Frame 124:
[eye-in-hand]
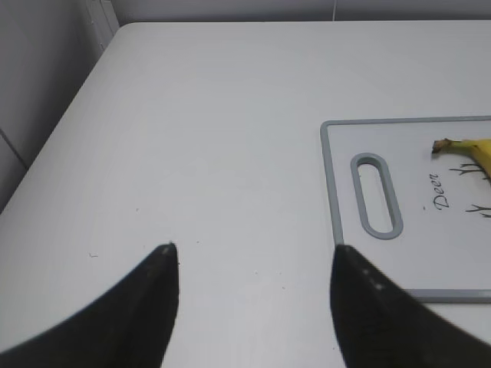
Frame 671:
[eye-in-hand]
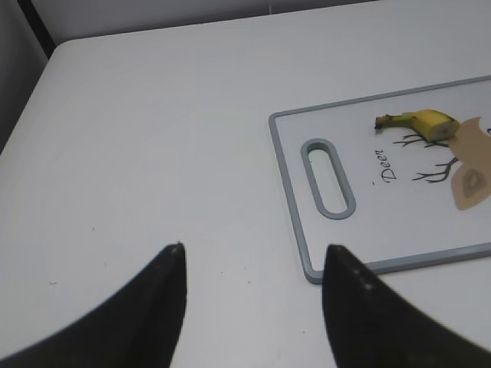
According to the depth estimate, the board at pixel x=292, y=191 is 40 centimeters from the camera.
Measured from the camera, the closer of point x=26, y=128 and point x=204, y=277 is point x=204, y=277.
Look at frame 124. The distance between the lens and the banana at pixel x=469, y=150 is 42 centimeters.
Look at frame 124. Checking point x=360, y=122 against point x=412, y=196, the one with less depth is point x=412, y=196.
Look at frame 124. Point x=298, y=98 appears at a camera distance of 52 centimeters.
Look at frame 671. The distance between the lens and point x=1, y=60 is 59 centimeters.
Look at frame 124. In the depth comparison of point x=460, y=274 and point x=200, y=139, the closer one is point x=460, y=274.
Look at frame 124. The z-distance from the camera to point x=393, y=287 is 9 centimeters.
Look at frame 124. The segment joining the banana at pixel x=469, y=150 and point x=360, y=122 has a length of 12 centimeters.
